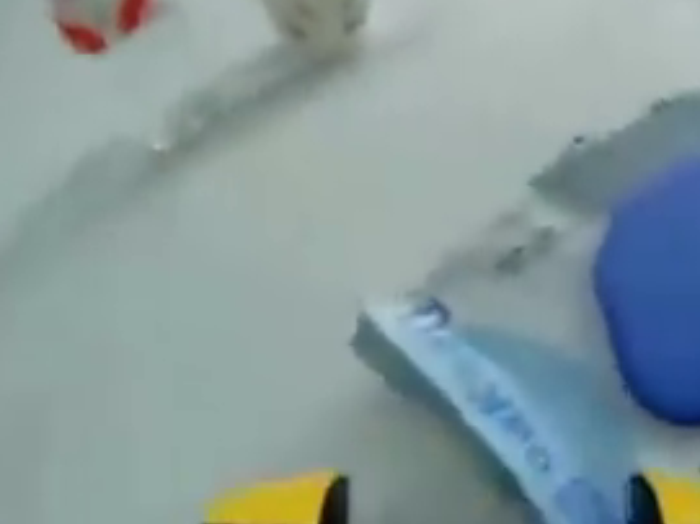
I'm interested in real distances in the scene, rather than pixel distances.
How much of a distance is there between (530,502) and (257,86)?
219mm

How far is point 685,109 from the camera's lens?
0.16 metres

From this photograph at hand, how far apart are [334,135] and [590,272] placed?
0.12m

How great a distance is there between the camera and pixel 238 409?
0.17m

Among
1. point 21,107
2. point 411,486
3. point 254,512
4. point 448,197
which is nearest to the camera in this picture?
point 254,512

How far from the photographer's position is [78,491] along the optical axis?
0.17 m

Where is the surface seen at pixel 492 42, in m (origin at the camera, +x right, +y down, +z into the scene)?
(0.062, -0.101, 0.231)

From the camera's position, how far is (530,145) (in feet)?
0.63

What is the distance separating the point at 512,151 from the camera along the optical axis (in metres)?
0.19

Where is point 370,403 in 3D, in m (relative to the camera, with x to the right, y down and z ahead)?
(0.005, 0.040, 0.154)

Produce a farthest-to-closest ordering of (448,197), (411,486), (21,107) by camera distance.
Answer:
(21,107) → (448,197) → (411,486)

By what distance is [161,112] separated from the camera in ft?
0.89

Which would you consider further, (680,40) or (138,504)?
(680,40)

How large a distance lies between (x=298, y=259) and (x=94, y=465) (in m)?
0.10

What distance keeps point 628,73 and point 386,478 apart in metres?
0.18

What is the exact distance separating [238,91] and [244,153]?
0.155 feet

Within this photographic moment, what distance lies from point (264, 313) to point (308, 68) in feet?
0.43

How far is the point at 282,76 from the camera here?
10.10 inches

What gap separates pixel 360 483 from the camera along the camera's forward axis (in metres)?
0.14

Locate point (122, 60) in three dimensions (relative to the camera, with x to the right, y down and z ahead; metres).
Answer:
(-0.156, -0.127, 0.323)

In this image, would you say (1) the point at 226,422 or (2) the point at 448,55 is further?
(2) the point at 448,55

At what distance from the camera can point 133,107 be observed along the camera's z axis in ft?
0.93
